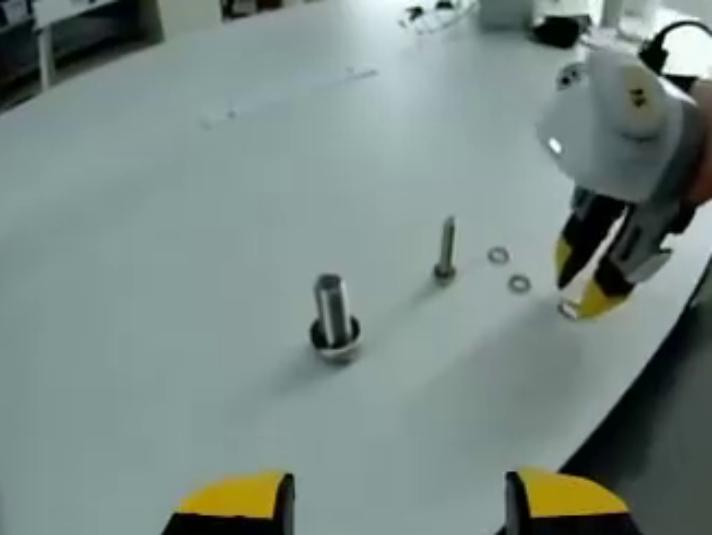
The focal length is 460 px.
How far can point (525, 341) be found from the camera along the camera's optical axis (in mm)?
327

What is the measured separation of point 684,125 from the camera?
0.18 meters

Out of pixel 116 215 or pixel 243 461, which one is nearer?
pixel 243 461

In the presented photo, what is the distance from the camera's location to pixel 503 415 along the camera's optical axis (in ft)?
0.94

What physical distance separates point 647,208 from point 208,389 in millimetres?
315

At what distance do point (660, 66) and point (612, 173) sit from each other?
6.9 centimetres

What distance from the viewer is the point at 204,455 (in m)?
0.28

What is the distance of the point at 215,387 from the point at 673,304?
15.18 inches

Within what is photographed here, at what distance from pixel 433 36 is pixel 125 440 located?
3.004 feet

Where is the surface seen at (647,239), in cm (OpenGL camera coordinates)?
(17.7, 1.8, -24.2)

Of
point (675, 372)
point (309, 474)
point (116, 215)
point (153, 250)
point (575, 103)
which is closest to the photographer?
point (575, 103)

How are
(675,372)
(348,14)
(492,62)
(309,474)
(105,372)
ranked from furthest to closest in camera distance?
(348,14), (492,62), (105,372), (675,372), (309,474)

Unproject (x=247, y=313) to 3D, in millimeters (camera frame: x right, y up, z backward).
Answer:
(-87, -36, -363)

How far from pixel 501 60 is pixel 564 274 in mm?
596

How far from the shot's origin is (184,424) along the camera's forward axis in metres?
0.29

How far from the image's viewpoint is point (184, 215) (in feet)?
1.52

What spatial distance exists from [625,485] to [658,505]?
28 mm

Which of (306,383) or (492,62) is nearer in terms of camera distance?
(306,383)

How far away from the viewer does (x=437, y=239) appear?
414mm

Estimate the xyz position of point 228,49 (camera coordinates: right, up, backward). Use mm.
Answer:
(-281, 466, -891)

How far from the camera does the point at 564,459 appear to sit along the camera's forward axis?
0.26 meters

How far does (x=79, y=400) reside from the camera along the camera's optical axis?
306 millimetres
